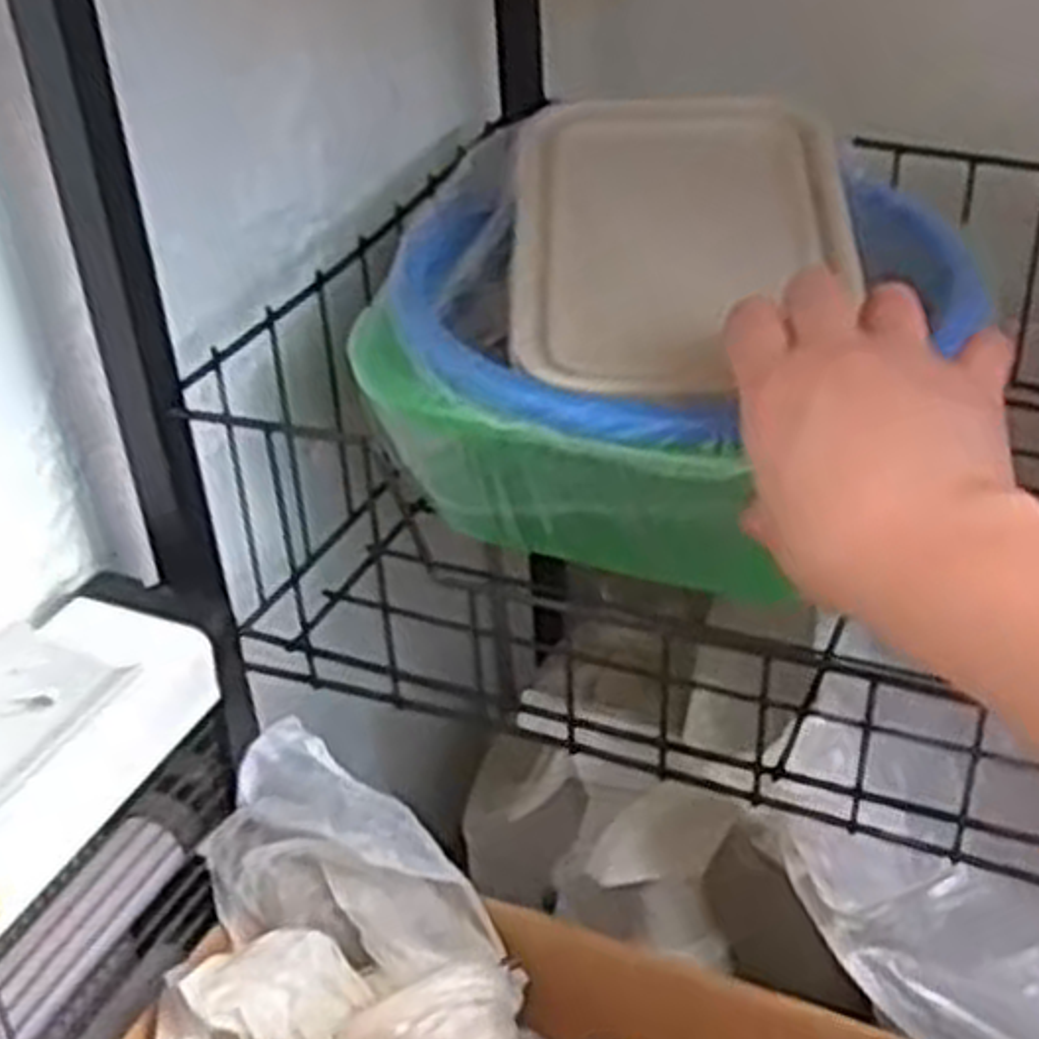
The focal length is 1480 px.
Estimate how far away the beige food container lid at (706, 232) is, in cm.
54.0
